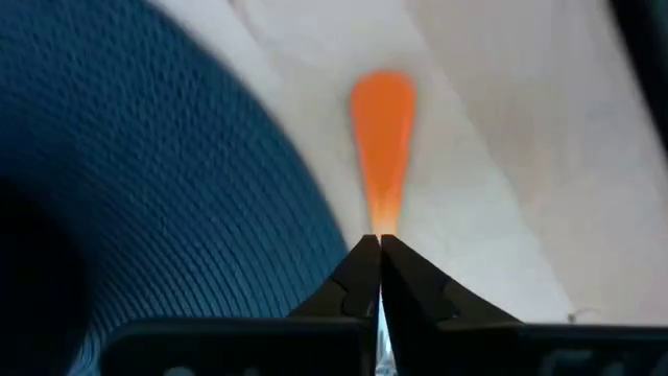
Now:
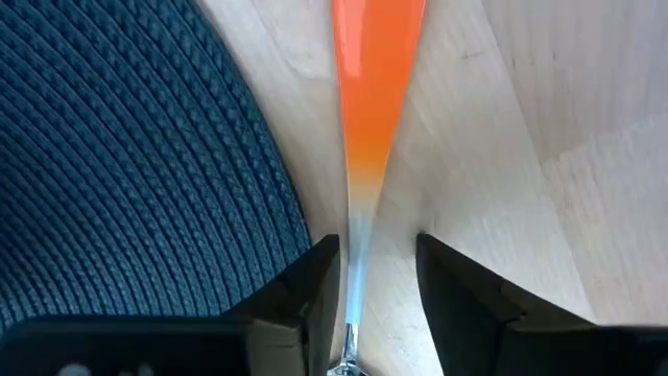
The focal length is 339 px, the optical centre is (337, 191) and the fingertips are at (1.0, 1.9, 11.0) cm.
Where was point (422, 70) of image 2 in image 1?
[416, 153]
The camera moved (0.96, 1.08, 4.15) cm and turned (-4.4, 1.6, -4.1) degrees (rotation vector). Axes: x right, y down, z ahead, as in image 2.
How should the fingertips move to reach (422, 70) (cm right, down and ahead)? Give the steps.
Match in image 1: (416, 153)
Lens distortion: small
With the camera's turn undone = (416, 153) rotated by (4.4, -1.6, 4.1) degrees = (410, 132)
Parallax in y = 132 - 70 = 62 px
Pixels from centre = 132 - 191 = -59 px
Depth = (focal length · move down - pixels from centre · move ahead) / parallax = (339 · 1.08 - (-59) · 4.15) / 62 = (366.12 - (-244.85)) / 62 = 610.97 / 62 = 9.9 cm
Right of the camera = (x - centre x) · depth / focal length = (422 - 337) · 9.9 / 339 = 2.5 cm
Down from the camera = (y - centre y) · depth / focal length = (70 - 191) · 9.9 / 339 = -3.5 cm
Offset = (right, down, depth) - fingertips = (2.5, -3.5, 9.9) - (1.0, 1.9, 11.0) = (1.5, -5.4, -1.1) cm
Between the fingers? no
